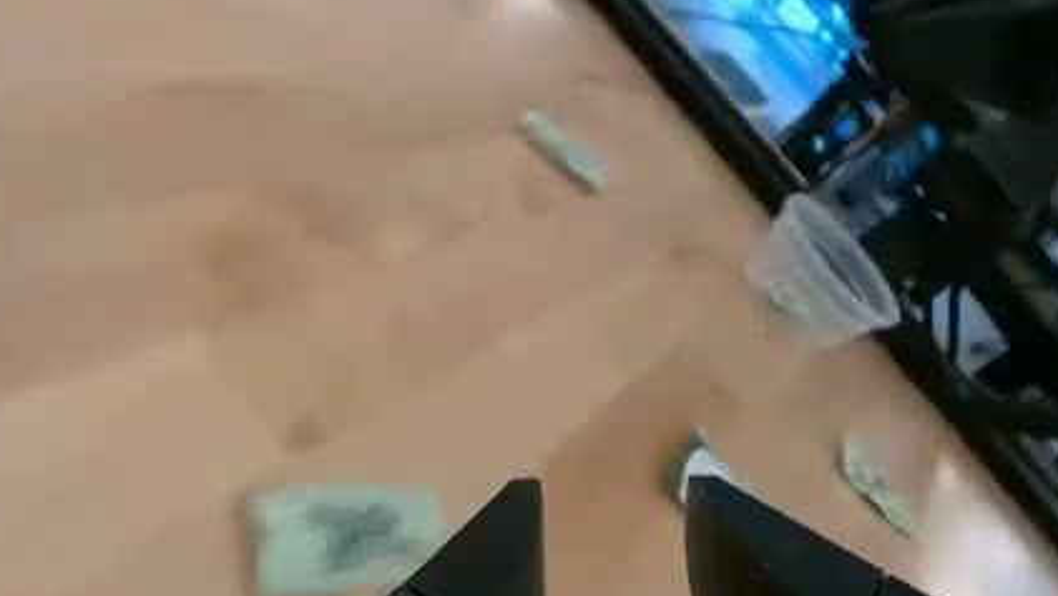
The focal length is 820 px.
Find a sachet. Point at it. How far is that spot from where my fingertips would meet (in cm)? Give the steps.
Where the fingertips would meet: at (609, 503), depth ≈ 11.0 cm
Sachet: at (340, 536), depth ≈ 22.7 cm
Ahead = object depth - fingertip depth = 22.7 - 11.0 = 11.7 cm
Right of the fingertips ≈ -6.4 cm
Down from the fingertips ≈ 3.0 cm
Total distance = sqrt(ahead^2 + right^2 + down^2) = sqrt(11.7^2 + (-6.4)^2 + 3.0^2) = 13.7 cm
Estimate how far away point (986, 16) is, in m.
0.313
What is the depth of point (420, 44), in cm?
45.6
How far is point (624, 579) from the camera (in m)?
0.294
